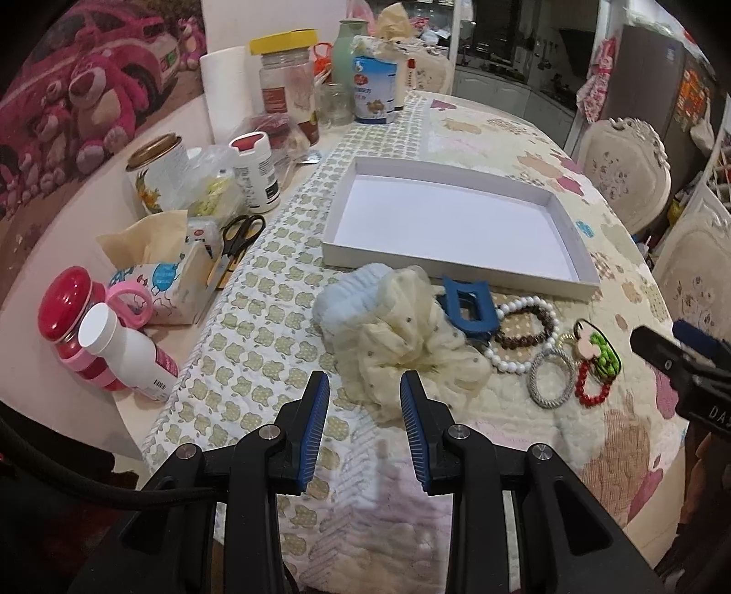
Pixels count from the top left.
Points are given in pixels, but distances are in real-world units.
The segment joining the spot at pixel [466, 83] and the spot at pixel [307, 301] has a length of 345.4cm.
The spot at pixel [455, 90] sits 239.3cm from the camera.
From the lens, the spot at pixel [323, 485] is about 17.7cm away.
